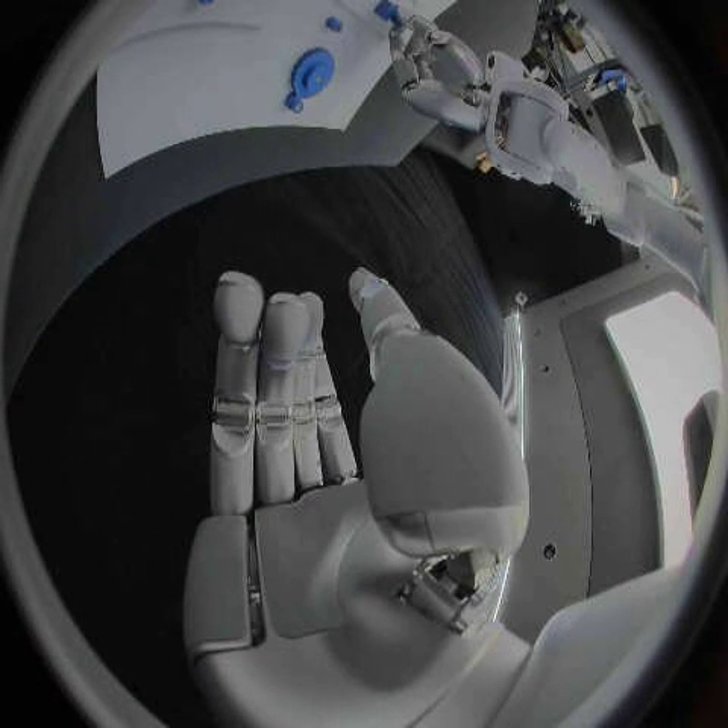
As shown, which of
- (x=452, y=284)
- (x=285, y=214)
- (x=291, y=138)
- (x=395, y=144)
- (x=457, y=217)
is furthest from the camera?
(x=457, y=217)

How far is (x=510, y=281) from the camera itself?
2397mm

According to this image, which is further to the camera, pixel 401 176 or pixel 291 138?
pixel 401 176

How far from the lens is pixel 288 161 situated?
11.73 inches

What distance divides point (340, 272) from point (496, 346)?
2110 millimetres

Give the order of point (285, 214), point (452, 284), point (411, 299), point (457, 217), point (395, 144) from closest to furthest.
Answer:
1. point (395, 144)
2. point (285, 214)
3. point (411, 299)
4. point (452, 284)
5. point (457, 217)

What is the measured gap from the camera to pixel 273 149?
24.7 centimetres

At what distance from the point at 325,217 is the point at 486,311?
1.980 m

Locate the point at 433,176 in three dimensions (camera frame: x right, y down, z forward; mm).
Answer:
(852, -1697, 1866)

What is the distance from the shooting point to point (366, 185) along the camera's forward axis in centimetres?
112.4

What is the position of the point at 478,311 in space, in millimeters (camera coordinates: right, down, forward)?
(1230, -421, 1852)

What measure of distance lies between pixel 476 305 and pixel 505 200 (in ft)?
4.212

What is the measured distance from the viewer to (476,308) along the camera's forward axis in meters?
1.827

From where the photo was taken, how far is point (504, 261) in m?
2.298

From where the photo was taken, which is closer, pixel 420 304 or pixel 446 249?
pixel 420 304

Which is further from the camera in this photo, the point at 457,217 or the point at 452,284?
the point at 457,217

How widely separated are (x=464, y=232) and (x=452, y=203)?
1.068ft

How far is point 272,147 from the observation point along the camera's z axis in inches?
9.52

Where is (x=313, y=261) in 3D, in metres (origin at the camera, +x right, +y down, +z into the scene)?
(-0.190, -0.346, 0.816)

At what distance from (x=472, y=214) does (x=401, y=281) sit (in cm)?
204.5

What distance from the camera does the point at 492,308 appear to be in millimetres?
2238

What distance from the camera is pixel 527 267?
2.136 m

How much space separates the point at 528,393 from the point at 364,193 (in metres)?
2.158
